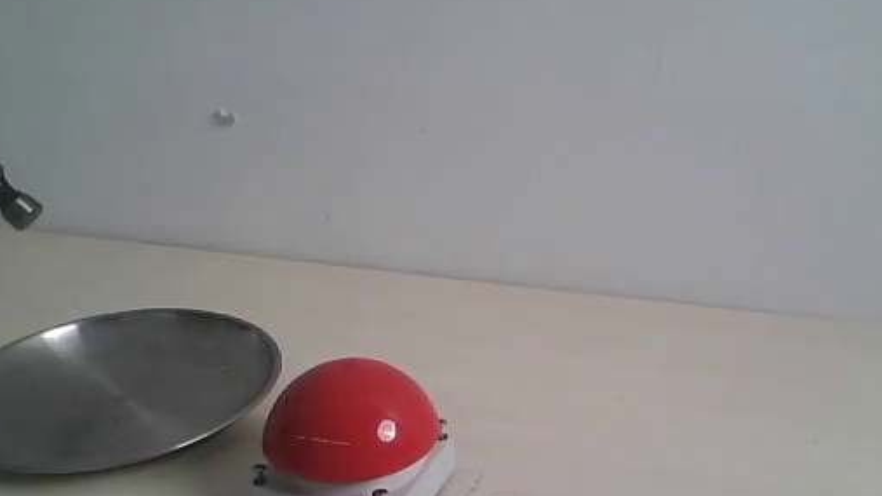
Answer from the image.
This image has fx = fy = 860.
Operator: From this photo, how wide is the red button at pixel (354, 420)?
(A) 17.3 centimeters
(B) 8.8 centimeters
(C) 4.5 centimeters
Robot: (B)
